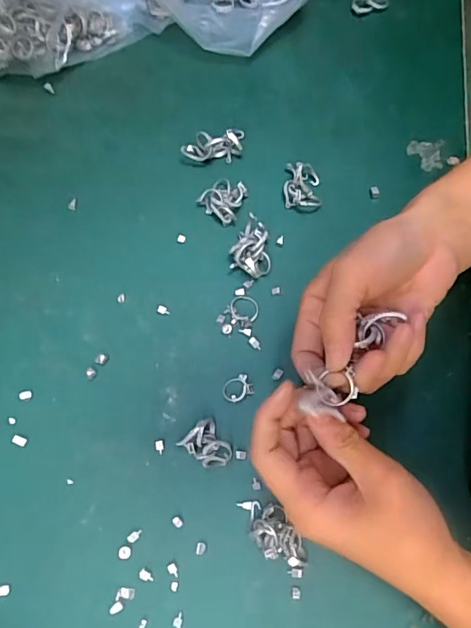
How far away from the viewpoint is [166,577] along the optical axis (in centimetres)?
33.9

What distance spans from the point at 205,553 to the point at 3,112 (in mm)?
433

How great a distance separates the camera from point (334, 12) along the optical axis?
472mm

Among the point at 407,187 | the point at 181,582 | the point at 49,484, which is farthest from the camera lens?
the point at 407,187

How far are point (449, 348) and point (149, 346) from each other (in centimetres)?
23.7

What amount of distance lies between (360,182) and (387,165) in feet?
0.097

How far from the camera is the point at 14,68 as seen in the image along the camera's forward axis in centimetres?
49.8

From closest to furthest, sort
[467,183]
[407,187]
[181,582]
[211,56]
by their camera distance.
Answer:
1. [467,183]
2. [181,582]
3. [407,187]
4. [211,56]

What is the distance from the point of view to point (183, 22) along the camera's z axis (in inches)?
18.75

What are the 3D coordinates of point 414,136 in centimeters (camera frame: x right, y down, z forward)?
(16.0, -15.7, 42.6)

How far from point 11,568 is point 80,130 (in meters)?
0.372

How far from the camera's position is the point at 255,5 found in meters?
0.484

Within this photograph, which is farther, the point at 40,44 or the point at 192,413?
the point at 40,44

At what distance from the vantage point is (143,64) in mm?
492

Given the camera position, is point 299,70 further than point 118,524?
Yes

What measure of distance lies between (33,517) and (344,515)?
0.249 m

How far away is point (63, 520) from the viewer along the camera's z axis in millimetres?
362

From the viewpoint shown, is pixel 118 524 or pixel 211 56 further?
pixel 211 56

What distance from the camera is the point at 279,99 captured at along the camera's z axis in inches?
17.58

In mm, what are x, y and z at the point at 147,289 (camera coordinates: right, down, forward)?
(-70, -20, 413)

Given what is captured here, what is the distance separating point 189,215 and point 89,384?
16.3 cm

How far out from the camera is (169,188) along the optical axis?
17.45 inches

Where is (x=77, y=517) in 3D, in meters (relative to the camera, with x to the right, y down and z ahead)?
(-0.113, 0.149, 0.361)
